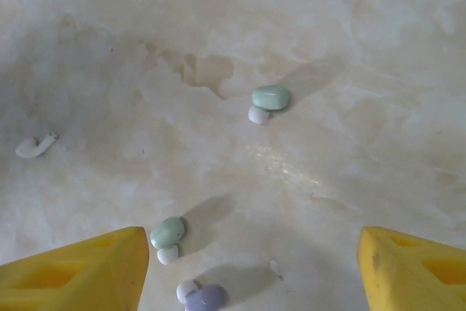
Operator: Suppose the gripper grabbed at its current spot and missed the whitish bud at (31, 147); from the camera's view, was the miss to the right or left of the whitish bud at (31, 147)?
Robot: Right
Operator: Holding the gripper still, which way must the whitish bud at (31, 147) be shifted, right or left as the camera sees it, to end up at the gripper?
Robot: Right
